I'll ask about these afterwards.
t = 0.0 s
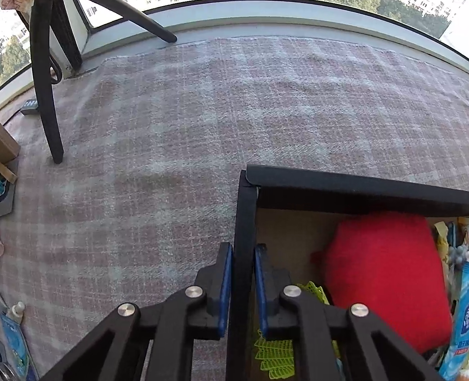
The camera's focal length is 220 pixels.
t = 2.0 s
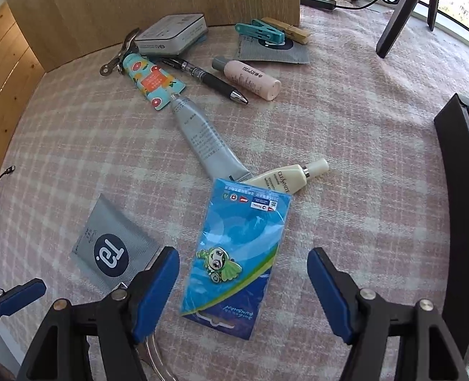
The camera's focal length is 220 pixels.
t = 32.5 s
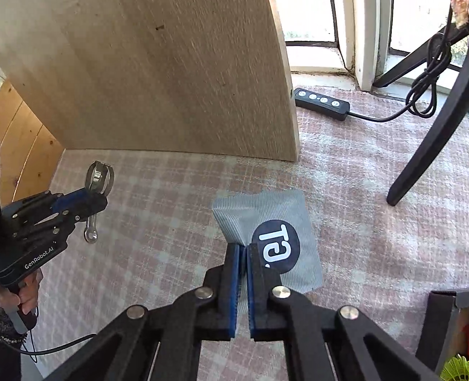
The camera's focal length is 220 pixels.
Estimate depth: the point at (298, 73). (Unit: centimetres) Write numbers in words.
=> Twenty-five centimetres.
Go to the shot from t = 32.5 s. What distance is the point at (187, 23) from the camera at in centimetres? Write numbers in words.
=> Twelve centimetres.
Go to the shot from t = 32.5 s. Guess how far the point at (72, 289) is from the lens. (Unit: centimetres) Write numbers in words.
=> Twenty-seven centimetres.
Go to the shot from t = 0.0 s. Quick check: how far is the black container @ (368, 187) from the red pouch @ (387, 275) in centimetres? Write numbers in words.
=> Six centimetres.
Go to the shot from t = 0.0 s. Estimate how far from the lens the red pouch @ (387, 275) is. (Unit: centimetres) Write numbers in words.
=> Eleven centimetres.
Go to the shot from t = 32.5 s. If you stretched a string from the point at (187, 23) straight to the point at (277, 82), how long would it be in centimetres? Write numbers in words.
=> Eight centimetres.
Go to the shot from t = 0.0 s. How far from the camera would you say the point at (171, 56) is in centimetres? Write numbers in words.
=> Twenty-one centimetres.
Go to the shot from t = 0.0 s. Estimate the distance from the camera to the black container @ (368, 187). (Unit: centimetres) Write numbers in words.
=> Eleven centimetres.
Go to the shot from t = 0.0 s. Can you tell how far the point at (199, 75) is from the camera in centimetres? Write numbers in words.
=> Twenty centimetres.
